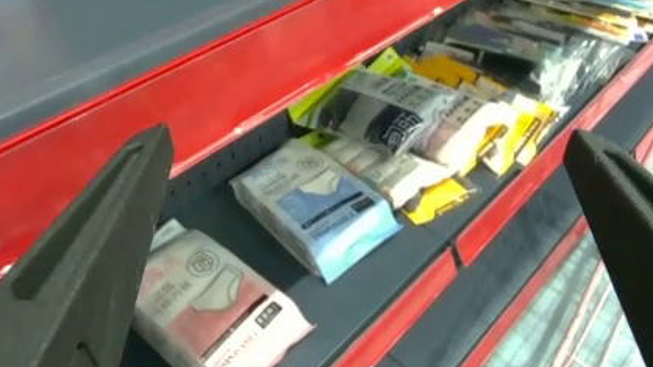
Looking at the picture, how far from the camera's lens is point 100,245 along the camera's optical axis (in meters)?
0.09

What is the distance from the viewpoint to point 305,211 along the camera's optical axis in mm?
623

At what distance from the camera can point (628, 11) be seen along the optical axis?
0.99 metres

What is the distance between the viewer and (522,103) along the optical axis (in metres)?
0.75

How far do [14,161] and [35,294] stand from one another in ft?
0.36

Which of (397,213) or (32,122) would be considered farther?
(397,213)

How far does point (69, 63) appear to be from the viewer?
0.637 ft

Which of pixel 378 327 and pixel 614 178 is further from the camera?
pixel 378 327

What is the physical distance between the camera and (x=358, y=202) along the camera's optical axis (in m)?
0.64

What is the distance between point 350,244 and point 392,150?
0.15 meters

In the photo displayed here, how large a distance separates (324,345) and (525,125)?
42.2 cm

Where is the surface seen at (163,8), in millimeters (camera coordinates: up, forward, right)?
(77, 223, -71)

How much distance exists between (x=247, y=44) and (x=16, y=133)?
0.308ft

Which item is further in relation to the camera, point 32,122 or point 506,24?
point 506,24

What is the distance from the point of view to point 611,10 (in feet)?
3.27

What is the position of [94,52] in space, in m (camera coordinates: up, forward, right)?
(0.051, 0.199, -0.090)

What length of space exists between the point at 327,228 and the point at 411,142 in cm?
17.2

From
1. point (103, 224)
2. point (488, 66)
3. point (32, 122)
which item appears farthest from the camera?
point (488, 66)

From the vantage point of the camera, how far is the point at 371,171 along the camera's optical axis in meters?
0.68

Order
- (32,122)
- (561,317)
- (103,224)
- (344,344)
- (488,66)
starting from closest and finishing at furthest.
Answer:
(103,224) → (32,122) → (344,344) → (488,66) → (561,317)

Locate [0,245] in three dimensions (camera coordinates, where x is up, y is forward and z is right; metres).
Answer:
(-0.021, 0.178, -0.112)

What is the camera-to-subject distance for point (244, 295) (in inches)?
21.76

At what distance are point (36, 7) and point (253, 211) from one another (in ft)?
1.51
